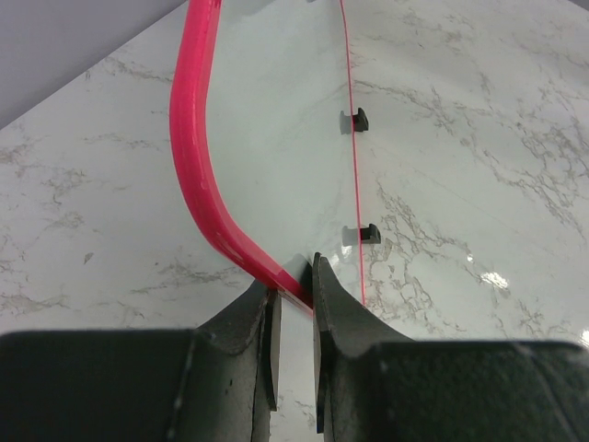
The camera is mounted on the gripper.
nearer to lens (pixel (325, 107) / pixel (550, 117)): Pixel (325, 107).
nearer to lens (pixel (375, 308) / pixel (278, 280)): Pixel (278, 280).
nearer to lens (pixel (449, 283) / pixel (149, 17)): Pixel (449, 283).
